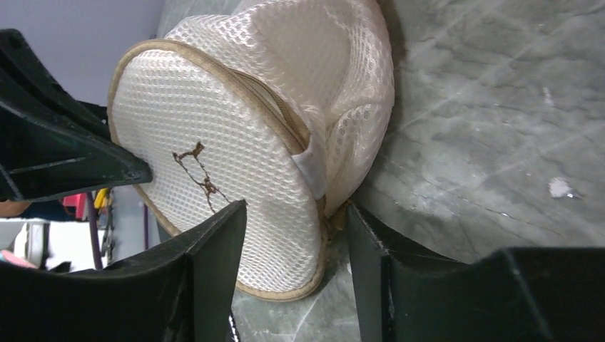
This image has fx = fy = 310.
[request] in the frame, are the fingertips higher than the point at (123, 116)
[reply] No.
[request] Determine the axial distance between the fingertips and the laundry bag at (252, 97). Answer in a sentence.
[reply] In the gripper's forward direction, the gap from the tips to the laundry bag at (252, 97) measures 1.9 centimetres.
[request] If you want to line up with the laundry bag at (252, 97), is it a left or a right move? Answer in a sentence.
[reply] To grasp the laundry bag at (252, 97), the jaws have to slide left.
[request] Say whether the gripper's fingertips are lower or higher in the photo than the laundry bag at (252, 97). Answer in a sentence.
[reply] In the photo, the gripper's fingertips appear lower than the laundry bag at (252, 97).
